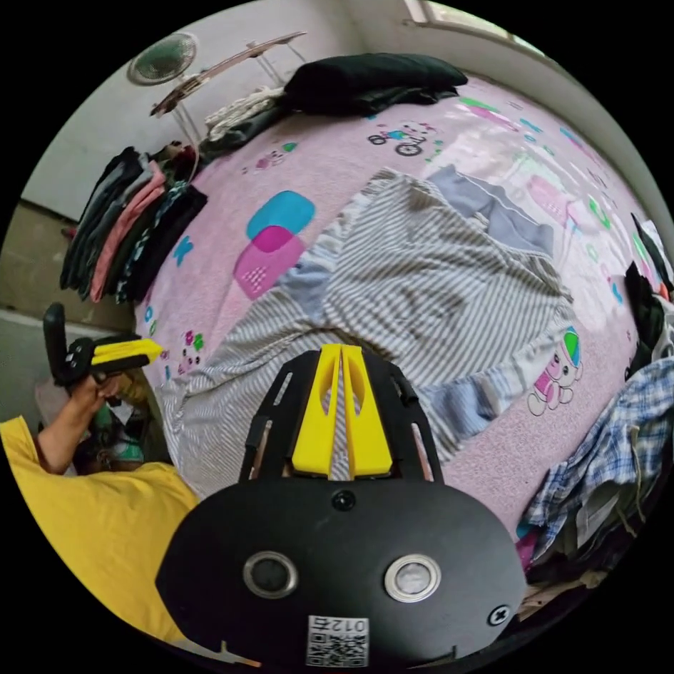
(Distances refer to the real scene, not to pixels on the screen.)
pixel (232, 473) to pixel (327, 254) dist	0.363 m
lens-to-pixel (287, 222) distance	0.312 m
pixel (511, 286) distance to camera	0.191 m
distance to pixel (297, 235) minus distance to pixel (327, 254)	0.044 m
distance from camera to pixel (300, 422)	0.070 m
pixel (232, 473) depth (from camera)	0.251 m
